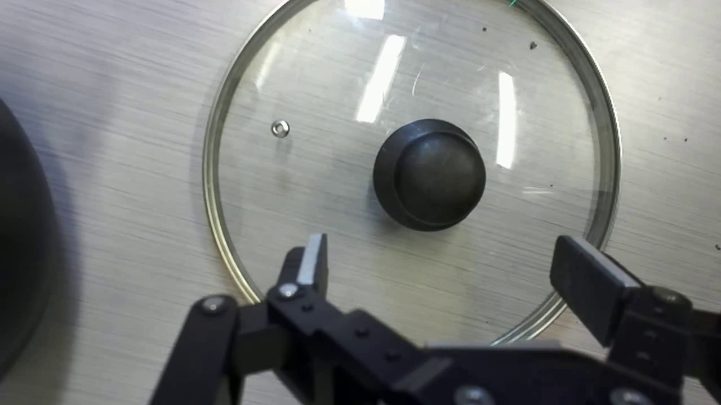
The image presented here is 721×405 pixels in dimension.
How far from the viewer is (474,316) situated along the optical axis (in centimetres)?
26.3

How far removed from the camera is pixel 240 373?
110mm

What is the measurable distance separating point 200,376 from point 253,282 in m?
0.170

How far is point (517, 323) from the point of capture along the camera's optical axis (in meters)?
0.265

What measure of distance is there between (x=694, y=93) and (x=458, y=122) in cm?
16.0

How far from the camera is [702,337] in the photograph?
111mm

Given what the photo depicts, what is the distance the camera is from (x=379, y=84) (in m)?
0.249

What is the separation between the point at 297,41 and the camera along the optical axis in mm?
247

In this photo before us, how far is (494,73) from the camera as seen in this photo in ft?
0.843

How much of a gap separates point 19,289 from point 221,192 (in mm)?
105

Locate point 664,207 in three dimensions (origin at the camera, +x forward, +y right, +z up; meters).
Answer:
(0.277, 0.204, -0.003)

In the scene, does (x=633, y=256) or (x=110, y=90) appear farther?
(x=633, y=256)

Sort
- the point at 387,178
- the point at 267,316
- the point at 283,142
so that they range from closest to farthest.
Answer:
the point at 267,316 < the point at 387,178 < the point at 283,142

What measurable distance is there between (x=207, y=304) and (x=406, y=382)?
0.055m

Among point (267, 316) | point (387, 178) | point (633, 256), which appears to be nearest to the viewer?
point (267, 316)

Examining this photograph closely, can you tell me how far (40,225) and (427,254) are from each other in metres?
0.214

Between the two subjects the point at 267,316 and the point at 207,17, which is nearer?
the point at 267,316

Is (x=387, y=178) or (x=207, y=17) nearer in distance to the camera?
(x=387, y=178)

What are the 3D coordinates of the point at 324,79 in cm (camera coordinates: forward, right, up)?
(24.7, -2.1, 7.4)

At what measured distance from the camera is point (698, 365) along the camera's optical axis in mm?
114

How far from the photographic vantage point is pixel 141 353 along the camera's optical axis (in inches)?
9.88

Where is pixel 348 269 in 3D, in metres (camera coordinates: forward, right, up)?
(0.254, -0.007, -0.041)
